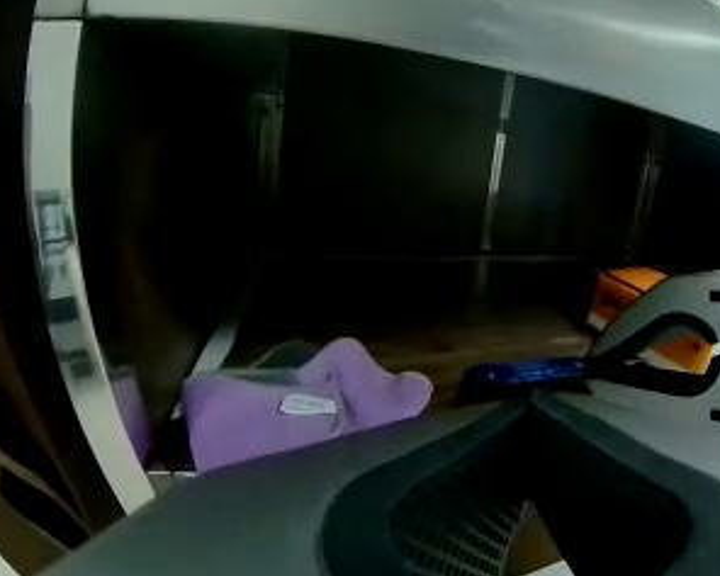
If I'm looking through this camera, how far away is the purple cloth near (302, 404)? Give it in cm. Around 25.5 cm.
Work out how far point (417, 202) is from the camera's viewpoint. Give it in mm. Close to 585 mm.
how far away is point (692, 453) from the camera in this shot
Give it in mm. About 55 mm.
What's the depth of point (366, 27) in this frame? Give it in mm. I'd estimate 116 mm.
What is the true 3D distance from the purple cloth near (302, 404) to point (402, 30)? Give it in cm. The distance is about 22.3 cm.
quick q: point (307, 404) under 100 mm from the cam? Nope
